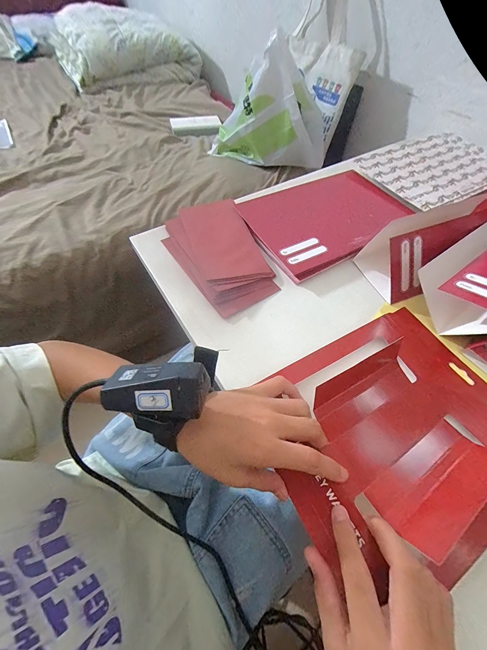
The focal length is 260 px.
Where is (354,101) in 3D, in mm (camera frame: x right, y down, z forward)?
(297, -599, 694)

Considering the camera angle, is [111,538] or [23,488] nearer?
[23,488]

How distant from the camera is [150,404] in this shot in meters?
0.170

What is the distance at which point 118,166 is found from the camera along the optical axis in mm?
749

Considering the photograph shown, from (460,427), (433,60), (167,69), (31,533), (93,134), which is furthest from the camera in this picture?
(167,69)

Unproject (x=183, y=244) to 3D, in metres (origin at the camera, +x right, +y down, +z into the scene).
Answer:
(-0.089, -0.120, 0.383)

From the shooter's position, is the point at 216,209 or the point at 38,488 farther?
the point at 216,209

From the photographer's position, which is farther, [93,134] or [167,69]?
[167,69]

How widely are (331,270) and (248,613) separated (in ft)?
1.384

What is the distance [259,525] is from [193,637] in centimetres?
11.1

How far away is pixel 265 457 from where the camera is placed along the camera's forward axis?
0.613ft

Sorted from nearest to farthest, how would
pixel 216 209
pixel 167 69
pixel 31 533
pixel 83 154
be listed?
pixel 31 533
pixel 216 209
pixel 83 154
pixel 167 69

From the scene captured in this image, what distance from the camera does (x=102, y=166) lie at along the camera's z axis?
0.740 meters

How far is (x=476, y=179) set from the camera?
47.3 cm

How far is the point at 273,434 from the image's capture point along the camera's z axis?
0.192 metres

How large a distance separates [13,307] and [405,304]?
2.312 ft

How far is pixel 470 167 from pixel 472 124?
0.604 feet

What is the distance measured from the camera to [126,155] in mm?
773

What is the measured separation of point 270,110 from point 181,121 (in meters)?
0.407

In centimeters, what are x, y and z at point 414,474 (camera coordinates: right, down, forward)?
(14.3, 12.6, 21.7)

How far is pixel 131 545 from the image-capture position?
27.9 centimetres

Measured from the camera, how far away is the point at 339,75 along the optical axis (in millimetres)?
652

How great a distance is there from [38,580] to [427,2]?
110.1cm
